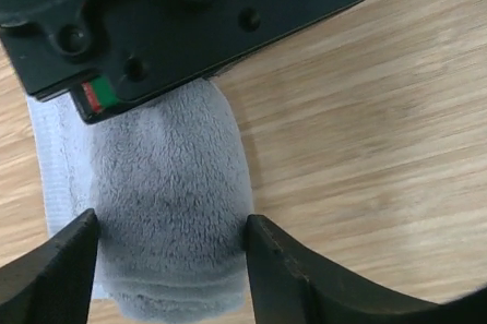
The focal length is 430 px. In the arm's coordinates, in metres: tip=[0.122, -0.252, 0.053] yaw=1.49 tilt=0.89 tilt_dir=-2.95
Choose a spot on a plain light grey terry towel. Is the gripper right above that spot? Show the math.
Plain light grey terry towel: at (161, 172)
Where the gripper would land: (175, 227)
Error right in the picture ~ -0.004 m
Error up in the picture ~ 0.019 m
Picture right, in the arm's axes = (cos(yaw), sin(yaw)) = (cos(1.49), sin(1.49)) = (0.081, 0.997)
Picture up, in the arm's axes = (-sin(yaw), cos(yaw)) = (-0.997, 0.081)
Move = error right * picture right + error up * picture up = -0.004 * (0.081, 0.997) + 0.019 * (-0.997, 0.081) = (-0.019, -0.002) m
Goal = tip + move = (0.122, -0.252) + (-0.019, -0.002) = (0.103, -0.254) m
Length of the move = sqrt((-0.019)**2 + (-0.002)**2) = 0.019 m
Lined up (within 0.02 m)? 0.019 < 0.02, so yes
